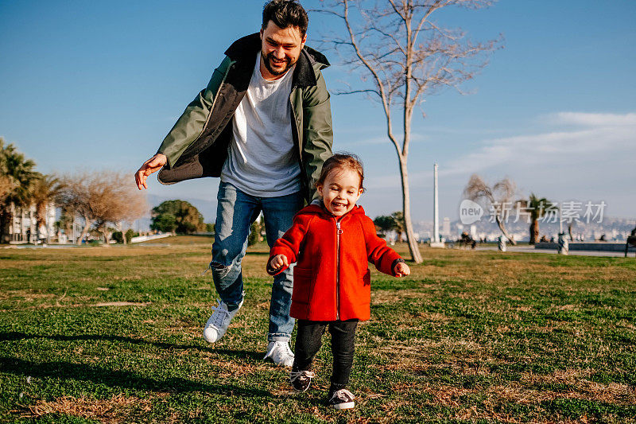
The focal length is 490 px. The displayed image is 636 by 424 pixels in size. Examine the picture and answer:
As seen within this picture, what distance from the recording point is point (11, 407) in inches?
98.6

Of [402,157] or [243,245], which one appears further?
[402,157]

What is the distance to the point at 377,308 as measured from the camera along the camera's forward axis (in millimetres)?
6145

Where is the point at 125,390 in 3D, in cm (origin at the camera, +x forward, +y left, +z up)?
(279, 109, -101)

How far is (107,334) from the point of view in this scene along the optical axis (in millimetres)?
4355

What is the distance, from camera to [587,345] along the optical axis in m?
4.05

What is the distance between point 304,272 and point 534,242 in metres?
54.0

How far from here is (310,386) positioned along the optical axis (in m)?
2.97

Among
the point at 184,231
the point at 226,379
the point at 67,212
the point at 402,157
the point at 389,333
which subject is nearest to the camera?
the point at 226,379

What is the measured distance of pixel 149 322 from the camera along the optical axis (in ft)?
16.4

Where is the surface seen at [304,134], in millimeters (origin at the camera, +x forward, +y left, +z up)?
(3434, 92, 544)

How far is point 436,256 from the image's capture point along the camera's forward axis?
21.2 m

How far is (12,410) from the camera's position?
2479mm

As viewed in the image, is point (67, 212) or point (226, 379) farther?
point (67, 212)

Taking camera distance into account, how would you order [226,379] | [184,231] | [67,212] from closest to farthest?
[226,379] < [67,212] < [184,231]

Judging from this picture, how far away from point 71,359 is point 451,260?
15.6 m

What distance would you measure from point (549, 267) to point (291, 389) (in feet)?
42.3

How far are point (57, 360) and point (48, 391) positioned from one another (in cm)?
74

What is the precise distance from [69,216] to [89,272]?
163 feet

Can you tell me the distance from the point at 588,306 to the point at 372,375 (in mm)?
4356

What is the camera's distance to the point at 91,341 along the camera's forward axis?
4.05m

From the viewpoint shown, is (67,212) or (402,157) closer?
(402,157)

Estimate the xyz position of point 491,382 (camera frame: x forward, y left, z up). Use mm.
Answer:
(3043, -1074, -1052)
